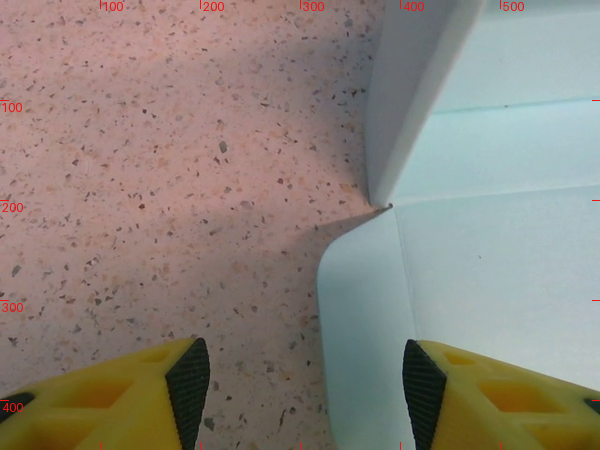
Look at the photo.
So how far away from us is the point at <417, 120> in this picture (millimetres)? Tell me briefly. The point at <417, 120> sits 99 millimeters from the camera.
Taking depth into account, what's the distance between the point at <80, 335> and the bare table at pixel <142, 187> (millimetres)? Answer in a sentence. The distance from the point at <80, 335> to the bare table at pixel <142, 187> is 61 millimeters.
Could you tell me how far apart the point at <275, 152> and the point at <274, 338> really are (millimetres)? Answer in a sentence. Going straight from the point at <275, 152> to the point at <274, 338> covers 74 millimeters.
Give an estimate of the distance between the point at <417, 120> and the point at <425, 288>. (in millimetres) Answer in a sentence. From the point at <417, 120> to the point at <425, 288> it is 63 millimeters.
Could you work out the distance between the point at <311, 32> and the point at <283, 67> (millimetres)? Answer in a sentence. The 3D distance between the point at <311, 32> and the point at <283, 67> comes to 24 millimeters.
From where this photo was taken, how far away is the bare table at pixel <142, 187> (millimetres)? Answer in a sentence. The scene depth at the bare table at pixel <142, 187> is 151 millimeters.
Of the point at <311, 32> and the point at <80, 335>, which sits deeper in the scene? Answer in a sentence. Comparing the point at <311, 32> with the point at <80, 335>, the object at greater depth is the point at <311, 32>.
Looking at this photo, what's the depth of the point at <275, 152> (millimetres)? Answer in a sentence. The distance between the lens and the point at <275, 152> is 153 millimeters.
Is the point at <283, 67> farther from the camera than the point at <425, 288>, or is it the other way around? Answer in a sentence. In this photo, of the point at <283, 67> and the point at <425, 288>, the more distant one is the point at <283, 67>.
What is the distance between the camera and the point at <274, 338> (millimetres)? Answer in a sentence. From the viewpoint of this photo, the point at <274, 338> is 130 millimeters away.
